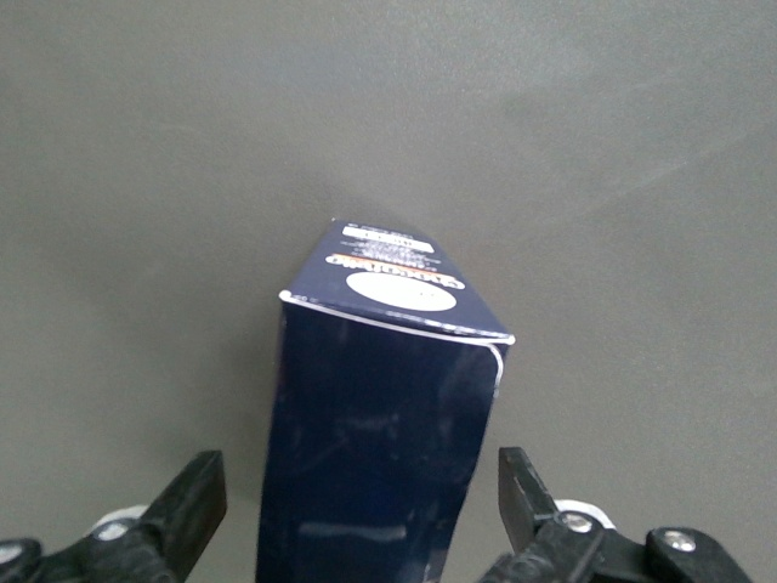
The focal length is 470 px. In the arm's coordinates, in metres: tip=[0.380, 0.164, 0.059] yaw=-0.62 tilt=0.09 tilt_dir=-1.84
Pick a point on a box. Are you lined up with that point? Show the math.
Box: at (376, 425)
Where the gripper would land: (361, 385)
Offset right in the image ~ 0.008 m
Offset up in the image ~ 0.046 m (measured in the arm's xy plane; from this camera angle, the point appears below the landing spot)
Image right, in the arm's axes = (cos(yaw), sin(yaw)) = (cos(-0.62), sin(-0.62)) = (0.814, -0.581)
Image up, in the arm's axes = (-sin(yaw), cos(yaw)) = (0.581, 0.814)
Move = offset right * image right + offset up * image up = 0.008 * (0.814, -0.581) + 0.046 * (0.581, 0.814) = (0.033, 0.033) m
Target = tip + move = (0.380, 0.164) + (0.033, 0.033) = (0.413, 0.197) m
Distance to move = sqrt(0.033**2 + 0.033**2) = 0.047 m
Lined up (within 0.02 m)? 0.047 >= 0.02, so no
